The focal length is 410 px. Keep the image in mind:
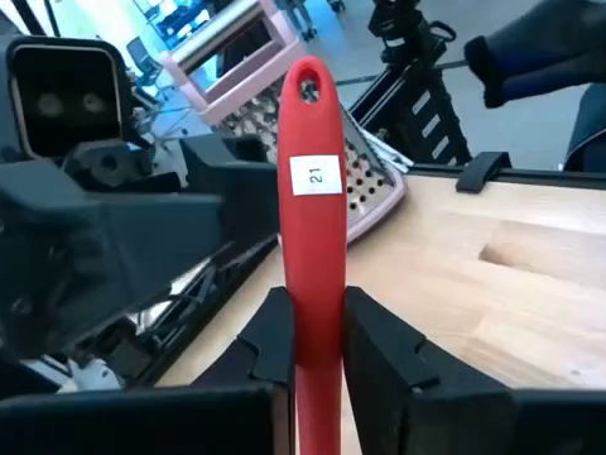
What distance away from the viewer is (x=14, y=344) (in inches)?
4.67

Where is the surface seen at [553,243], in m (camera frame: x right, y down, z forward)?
(0.194, 0.012, 0.326)

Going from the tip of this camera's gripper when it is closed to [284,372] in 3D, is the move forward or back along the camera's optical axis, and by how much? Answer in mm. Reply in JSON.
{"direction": "back", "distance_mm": 46}

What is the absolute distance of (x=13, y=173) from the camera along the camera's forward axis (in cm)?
11.8

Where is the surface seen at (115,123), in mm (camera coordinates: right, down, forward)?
(-86, -48, 183)

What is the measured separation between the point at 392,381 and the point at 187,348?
462mm

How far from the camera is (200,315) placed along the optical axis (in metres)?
0.49

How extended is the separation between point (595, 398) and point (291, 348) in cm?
4.6

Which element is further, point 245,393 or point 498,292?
point 498,292

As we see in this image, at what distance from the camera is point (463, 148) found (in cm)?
72.5

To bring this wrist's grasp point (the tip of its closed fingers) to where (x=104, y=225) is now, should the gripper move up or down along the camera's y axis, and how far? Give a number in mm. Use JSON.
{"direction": "up", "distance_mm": 21}

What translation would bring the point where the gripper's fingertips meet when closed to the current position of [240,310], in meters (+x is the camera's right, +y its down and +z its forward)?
(-0.078, 0.077, 0.369)

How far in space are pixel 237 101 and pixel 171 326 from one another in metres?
0.29

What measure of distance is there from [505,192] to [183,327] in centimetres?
37.8

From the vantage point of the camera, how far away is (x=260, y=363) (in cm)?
6.6

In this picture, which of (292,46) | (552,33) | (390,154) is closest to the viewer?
(292,46)

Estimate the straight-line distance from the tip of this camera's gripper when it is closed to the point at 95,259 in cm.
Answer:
6.5

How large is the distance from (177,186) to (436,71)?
608 mm

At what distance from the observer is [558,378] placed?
0.26m

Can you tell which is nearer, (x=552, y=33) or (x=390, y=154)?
(x=390, y=154)

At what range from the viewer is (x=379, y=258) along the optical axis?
417mm

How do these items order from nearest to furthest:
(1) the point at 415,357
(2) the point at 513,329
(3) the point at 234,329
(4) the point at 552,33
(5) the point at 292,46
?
(1) the point at 415,357 < (2) the point at 513,329 < (5) the point at 292,46 < (3) the point at 234,329 < (4) the point at 552,33

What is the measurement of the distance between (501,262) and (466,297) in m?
0.04

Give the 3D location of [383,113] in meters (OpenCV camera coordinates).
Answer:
(0.119, -0.171, 0.621)

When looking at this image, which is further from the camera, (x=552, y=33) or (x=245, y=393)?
(x=552, y=33)

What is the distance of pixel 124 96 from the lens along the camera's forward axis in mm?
184

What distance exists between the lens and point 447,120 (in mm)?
689
